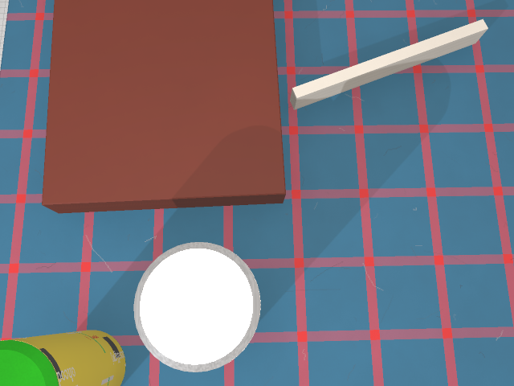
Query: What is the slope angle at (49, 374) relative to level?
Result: 45°
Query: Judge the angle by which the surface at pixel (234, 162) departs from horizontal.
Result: 0°
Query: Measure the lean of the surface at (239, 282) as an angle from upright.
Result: 90°
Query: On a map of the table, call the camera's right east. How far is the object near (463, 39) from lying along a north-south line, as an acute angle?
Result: 64°
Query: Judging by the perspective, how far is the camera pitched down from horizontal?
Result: 76°
